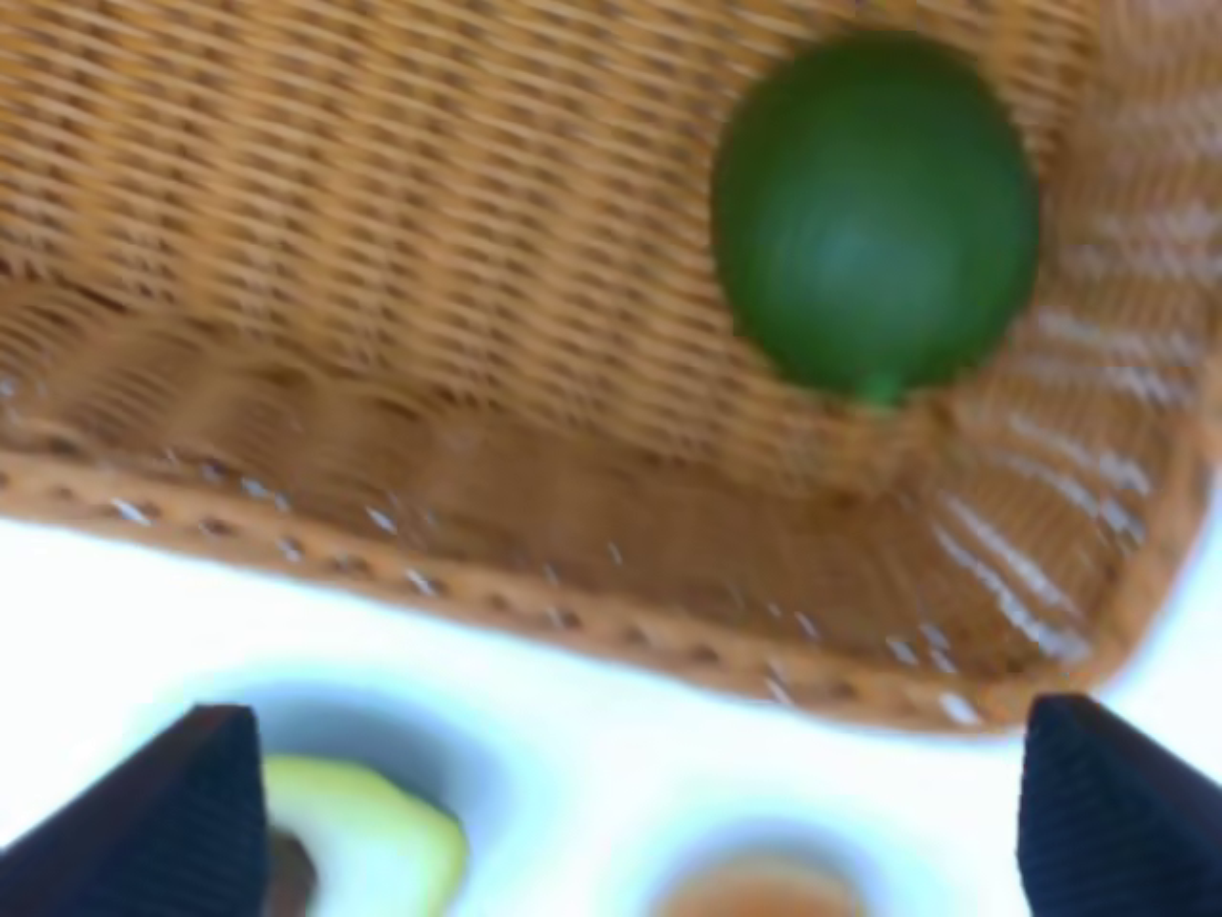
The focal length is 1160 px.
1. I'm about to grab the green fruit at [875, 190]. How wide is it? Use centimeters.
Somewhere near 6.1 centimeters.
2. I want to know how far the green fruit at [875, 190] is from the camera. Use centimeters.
The green fruit at [875, 190] sits about 20.8 centimeters away.
